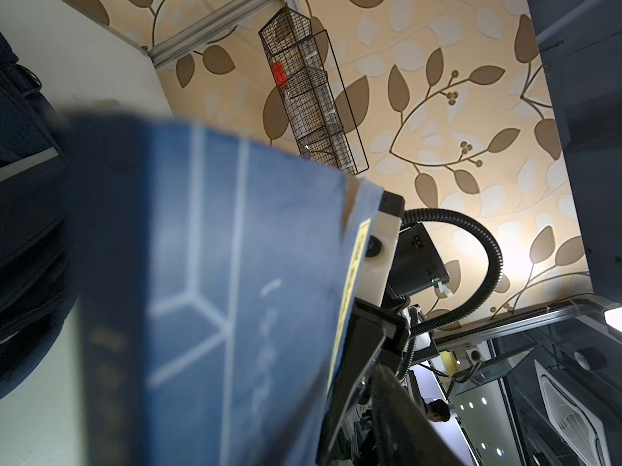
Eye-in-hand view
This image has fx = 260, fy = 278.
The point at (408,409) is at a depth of 71 mm.
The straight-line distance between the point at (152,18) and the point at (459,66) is 761 mm.
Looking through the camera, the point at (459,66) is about 670 mm away.
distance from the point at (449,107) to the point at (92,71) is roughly 799 mm
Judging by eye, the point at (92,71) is 472 mm from the camera.
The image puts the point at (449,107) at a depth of 689 mm.
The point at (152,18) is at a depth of 606 mm.
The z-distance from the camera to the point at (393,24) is 664 mm.
